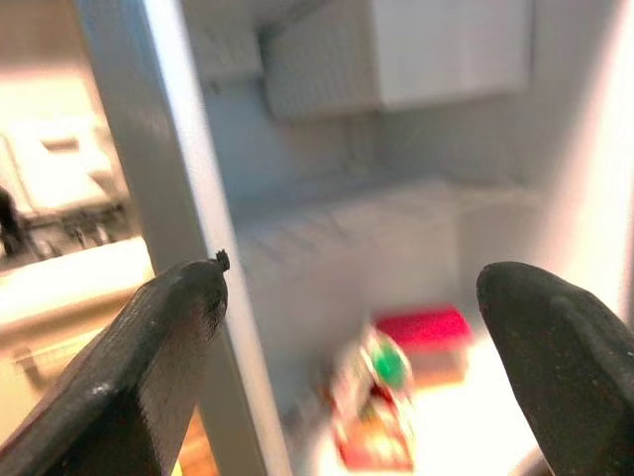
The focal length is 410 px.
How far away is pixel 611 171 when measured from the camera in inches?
14.16

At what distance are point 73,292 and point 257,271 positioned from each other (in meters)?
0.36

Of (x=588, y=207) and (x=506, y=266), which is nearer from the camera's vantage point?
(x=506, y=266)

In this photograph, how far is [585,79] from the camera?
0.35 meters

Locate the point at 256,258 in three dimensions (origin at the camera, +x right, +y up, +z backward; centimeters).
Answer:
(-5.4, -1.8, -33.8)

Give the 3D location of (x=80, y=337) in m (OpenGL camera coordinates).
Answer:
(-0.337, -0.141, -0.563)

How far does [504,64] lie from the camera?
14.83 inches

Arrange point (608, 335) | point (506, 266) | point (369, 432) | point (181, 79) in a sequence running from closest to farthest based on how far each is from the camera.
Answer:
point (608, 335), point (506, 266), point (181, 79), point (369, 432)

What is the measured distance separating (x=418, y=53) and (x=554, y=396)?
0.31 metres

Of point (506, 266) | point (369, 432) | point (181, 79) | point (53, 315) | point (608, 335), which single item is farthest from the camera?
point (53, 315)

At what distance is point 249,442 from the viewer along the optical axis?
206 mm

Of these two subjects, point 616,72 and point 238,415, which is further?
point 616,72

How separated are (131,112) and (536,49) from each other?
383 millimetres

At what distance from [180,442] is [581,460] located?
7.0 cm

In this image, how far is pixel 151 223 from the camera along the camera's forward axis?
0.16 metres

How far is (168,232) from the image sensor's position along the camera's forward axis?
0.16 metres

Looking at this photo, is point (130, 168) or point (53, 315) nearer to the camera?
point (130, 168)

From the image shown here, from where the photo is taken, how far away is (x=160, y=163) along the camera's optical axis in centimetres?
15.7

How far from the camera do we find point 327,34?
0.35m

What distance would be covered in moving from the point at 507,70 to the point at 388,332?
277mm

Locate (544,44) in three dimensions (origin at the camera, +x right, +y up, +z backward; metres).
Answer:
(0.209, 0.180, -0.373)

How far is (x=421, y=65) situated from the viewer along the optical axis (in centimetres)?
32.9

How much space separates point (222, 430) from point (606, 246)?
0.38 m
